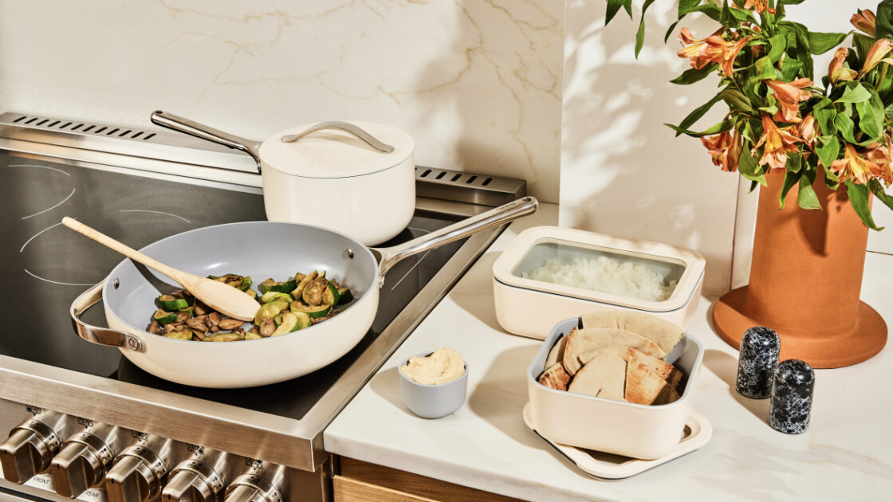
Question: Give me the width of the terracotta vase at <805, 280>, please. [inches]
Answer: ~8.8 in.

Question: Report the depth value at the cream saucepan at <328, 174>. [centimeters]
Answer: ~170.6 cm.

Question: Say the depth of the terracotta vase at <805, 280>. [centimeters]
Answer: ~149.1 cm.

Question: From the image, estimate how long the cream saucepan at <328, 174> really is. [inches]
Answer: ~14.1 in.

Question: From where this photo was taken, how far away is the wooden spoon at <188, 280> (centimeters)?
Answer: ~155.9 cm.

